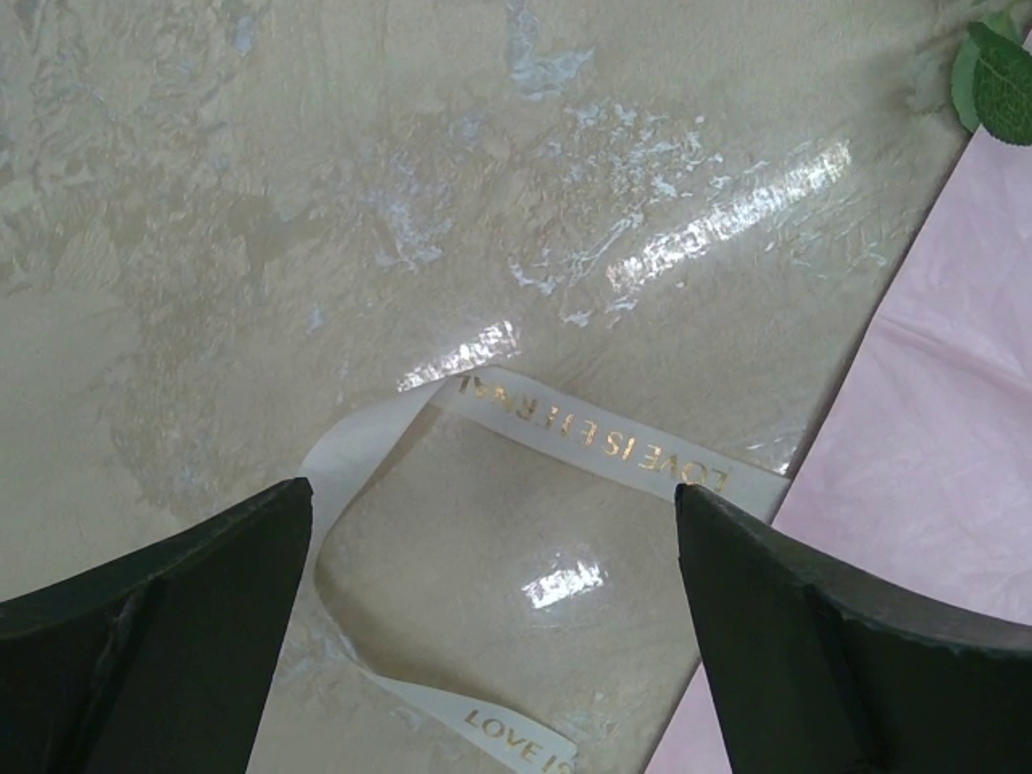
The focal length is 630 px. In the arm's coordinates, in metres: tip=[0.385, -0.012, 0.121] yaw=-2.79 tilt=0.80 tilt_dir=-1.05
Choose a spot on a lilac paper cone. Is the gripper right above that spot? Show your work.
Lilac paper cone: pixel (911, 491)
Going straight down, the gripper lands at: (545, 439)
Offset right in the image ~ 0.141 m
Offset up in the image ~ -0.017 m
Image right, in the arm's axes = (cos(yaw), sin(yaw)) = (cos(-2.79), sin(-2.79)) = (-0.939, -0.344)
Image up, in the arm's axes = (-sin(yaw), cos(yaw)) = (0.344, -0.939)
Move = offset right * image right + offset up * image up = 0.141 * (-0.939, -0.344) + (-0.017) * (0.344, -0.939) = (-0.138, -0.033) m
Goal = tip + move = (0.385, -0.012) + (-0.138, -0.033) = (0.247, -0.045) m
Length of the move = sqrt((-0.138)**2 + (-0.033)**2) = 0.142 m
Lined up (within 0.02 m)? 0.142 >= 0.02, so no
